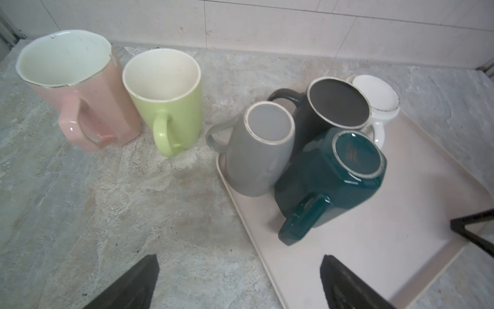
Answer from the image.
(1) How far is the dark green mug at column 333, row 176 from the end of the gripper fingers? [cm]
Solution: 10.8
